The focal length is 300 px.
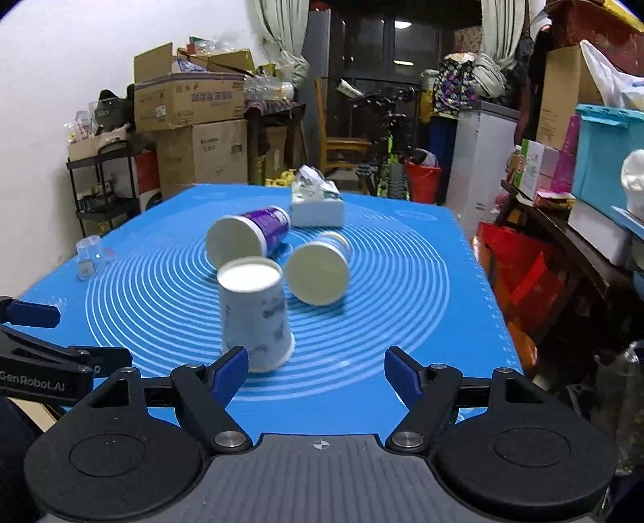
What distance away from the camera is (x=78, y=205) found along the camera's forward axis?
1.062m

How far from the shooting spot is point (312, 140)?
2236 mm

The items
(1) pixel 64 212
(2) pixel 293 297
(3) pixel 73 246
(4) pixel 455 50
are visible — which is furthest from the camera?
(4) pixel 455 50

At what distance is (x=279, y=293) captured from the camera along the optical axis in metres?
0.236

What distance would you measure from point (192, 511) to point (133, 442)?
2.4 centimetres

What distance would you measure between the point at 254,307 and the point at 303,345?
0.076 meters

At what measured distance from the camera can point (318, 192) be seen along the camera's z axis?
510mm

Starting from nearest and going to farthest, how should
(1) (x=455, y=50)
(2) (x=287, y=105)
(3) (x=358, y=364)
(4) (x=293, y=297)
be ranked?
(3) (x=358, y=364) < (4) (x=293, y=297) < (2) (x=287, y=105) < (1) (x=455, y=50)

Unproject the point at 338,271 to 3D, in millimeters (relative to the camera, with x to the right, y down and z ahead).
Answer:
(20, -15, 312)

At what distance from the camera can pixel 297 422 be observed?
210 millimetres

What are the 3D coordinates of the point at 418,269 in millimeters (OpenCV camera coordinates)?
(139, -24, 410)

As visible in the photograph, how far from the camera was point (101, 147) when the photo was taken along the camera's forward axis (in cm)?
86.5

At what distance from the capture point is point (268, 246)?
367 millimetres

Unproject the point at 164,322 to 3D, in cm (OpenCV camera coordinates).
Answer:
(-16.7, 3.8, 29.4)

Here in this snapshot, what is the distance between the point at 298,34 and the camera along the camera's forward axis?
5.116 feet

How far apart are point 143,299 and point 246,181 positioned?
127.0 cm

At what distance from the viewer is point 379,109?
4.841 ft

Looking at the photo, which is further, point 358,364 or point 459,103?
point 459,103

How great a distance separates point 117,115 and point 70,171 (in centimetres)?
35.3

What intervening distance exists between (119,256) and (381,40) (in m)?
3.334

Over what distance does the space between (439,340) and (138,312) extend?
33.2cm

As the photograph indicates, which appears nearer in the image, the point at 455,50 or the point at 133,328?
the point at 133,328

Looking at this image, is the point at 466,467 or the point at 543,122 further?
the point at 543,122
